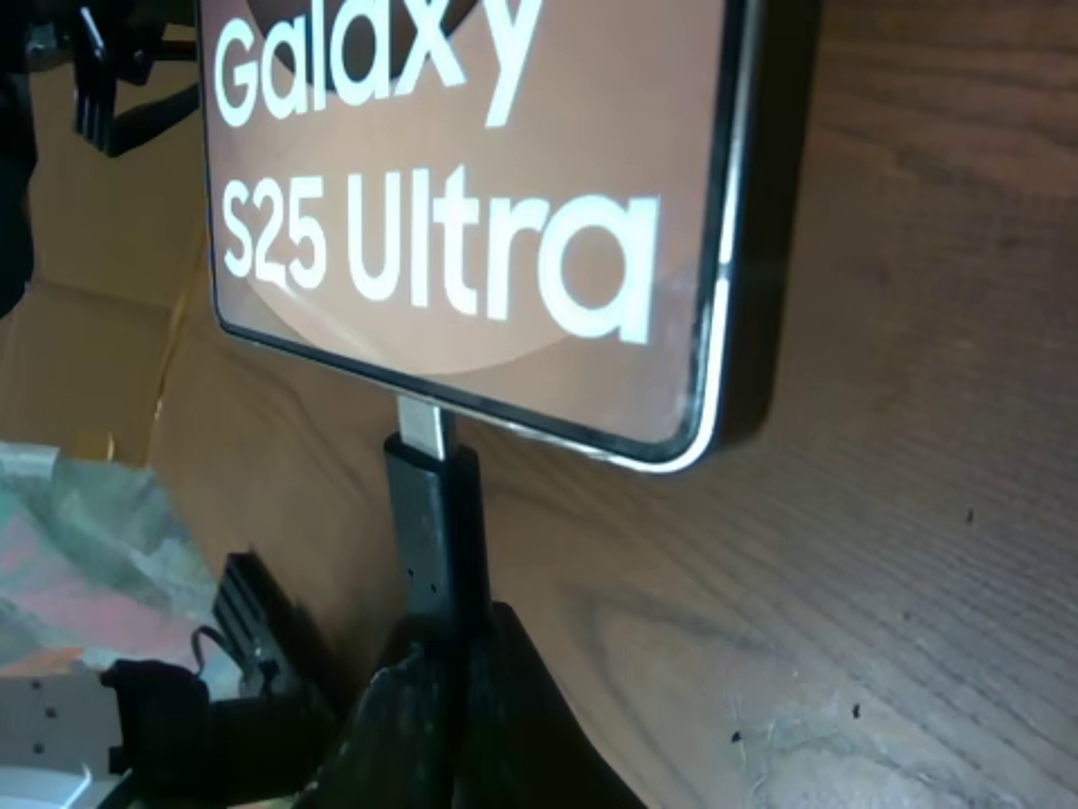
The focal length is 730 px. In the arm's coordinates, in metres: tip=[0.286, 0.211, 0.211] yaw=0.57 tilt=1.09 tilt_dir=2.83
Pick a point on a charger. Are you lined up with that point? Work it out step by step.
Charger: at (425, 529)
Where the gripper would land if it went straight down: (974, 659)
Offset right in the picture ~ 0.010 m, ignoring height (the point only appears left of the landing spot because of the viewpoint)
Offset up in the picture ~ 0.015 m
Picture right, in the arm's axes = (cos(yaw), sin(yaw)) = (cos(0.57), sin(0.57)) = (0.842, 0.540)
Picture up, in the arm's axes = (-sin(yaw), cos(yaw)) = (-0.540, 0.842)
Move = offset right * picture right + offset up * picture up = 0.010 * (0.842, 0.540) + 0.015 * (-0.540, 0.842) = (0.000, 0.018) m
Target = tip + move = (0.286, 0.211) + (0.000, 0.018) = (0.286, 0.229) m
Distance to move = sqrt(0.000**2 + 0.018**2) = 0.018 m
Lined up (within 0.02 m)? 0.018 < 0.02, so yes
